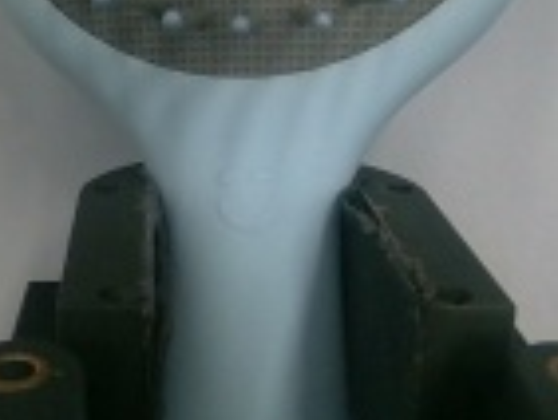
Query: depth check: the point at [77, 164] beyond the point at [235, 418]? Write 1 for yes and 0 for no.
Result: 1
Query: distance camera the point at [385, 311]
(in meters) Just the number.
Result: 0.084
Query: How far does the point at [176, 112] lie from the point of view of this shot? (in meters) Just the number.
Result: 0.093
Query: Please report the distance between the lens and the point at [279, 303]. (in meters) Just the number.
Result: 0.092
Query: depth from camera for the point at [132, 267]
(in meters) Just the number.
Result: 0.080
